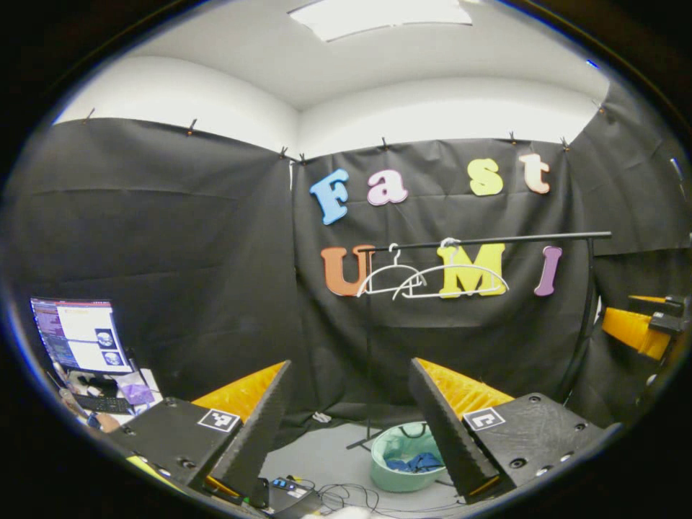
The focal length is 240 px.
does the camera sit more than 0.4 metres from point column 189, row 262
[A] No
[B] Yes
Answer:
[B] Yes
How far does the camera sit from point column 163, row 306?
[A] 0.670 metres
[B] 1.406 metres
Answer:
[A] 0.670 metres
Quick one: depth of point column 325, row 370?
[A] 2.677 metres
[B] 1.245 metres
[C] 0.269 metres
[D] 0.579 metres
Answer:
[B] 1.245 metres
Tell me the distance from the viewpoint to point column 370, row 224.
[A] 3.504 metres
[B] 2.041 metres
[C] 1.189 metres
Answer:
[C] 1.189 metres
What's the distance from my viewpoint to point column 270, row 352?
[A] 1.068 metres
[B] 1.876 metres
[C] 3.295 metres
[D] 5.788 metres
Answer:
[A] 1.068 metres
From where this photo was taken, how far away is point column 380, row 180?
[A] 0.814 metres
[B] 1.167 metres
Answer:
[B] 1.167 metres
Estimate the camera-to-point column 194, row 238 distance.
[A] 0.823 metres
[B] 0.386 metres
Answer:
[A] 0.823 metres
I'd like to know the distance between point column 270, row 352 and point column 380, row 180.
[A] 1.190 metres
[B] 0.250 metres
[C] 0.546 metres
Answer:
[A] 1.190 metres
